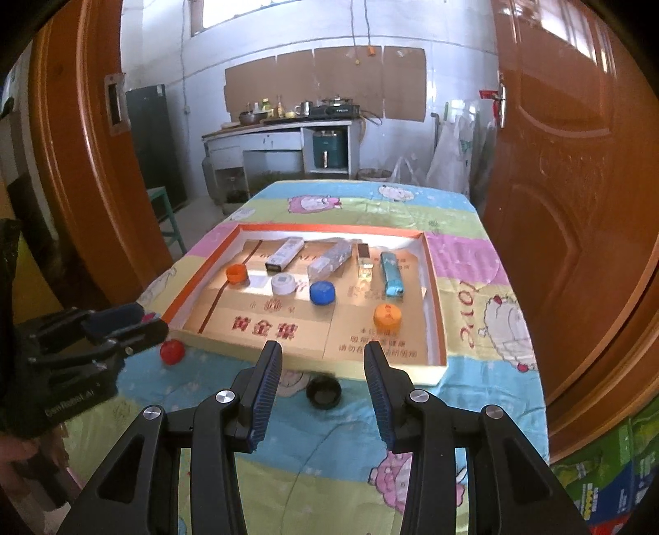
I'd like to know the distance between the dark cabinet near x=150, y=140 and the blue cap near x=322, y=293. Roughly is fine.
approximately 2.74 m
Which one is closer to the lens, the black cap near x=323, y=392 or the bench near x=494, y=296, in this image?
the black cap
The dark cabinet near x=150, y=140 closer than 1 m to the lens?
nope
checking depth order, the open orange cap near x=237, y=274 or the orange lid near x=387, y=316 nearer the camera?
the orange lid
Compute the depth of the blue cap near x=322, y=293 in camera coordinates. Roughly is fine.
approximately 0.28 m
need distance the black cap near x=323, y=392 to the white cap near x=283, y=284
Roughly is fine.
approximately 0.14 m
From this vantage point, how far off is the white slim box near x=285, y=255? Roughly is fine.
approximately 0.35 m
